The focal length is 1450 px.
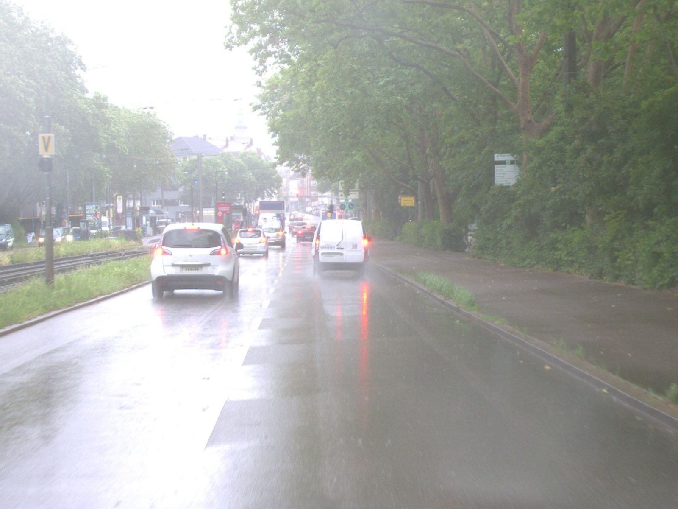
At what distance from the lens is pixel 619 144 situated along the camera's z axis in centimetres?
3401

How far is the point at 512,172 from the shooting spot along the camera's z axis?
5269 centimetres

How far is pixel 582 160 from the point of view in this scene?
1553 inches

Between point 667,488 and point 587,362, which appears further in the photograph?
point 587,362

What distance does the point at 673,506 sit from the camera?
8027 mm

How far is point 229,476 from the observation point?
889cm

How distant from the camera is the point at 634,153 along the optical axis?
32.1 metres

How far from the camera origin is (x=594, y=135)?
35.0m

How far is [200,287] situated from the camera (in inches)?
1241

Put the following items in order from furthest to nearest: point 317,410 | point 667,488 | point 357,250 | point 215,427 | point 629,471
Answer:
point 357,250 > point 317,410 > point 215,427 > point 629,471 > point 667,488

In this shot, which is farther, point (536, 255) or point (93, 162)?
point (536, 255)

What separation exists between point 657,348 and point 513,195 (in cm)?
3092

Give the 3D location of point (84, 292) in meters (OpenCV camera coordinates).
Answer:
(-4.91, 0.72, 28.12)

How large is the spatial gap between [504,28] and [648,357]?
1379 inches

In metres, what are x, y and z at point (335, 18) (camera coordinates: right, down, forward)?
(-0.12, -7.91, 48.91)

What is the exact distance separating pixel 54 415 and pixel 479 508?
70.2 feet

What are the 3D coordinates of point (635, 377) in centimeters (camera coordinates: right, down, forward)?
(287, 119, 1404)

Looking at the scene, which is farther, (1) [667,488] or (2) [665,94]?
(2) [665,94]

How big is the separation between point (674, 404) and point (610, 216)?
87.1ft

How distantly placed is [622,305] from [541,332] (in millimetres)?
5511

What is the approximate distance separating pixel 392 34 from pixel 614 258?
71.6 feet

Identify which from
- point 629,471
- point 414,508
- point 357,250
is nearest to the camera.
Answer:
point 414,508

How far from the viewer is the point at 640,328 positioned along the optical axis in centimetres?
1978
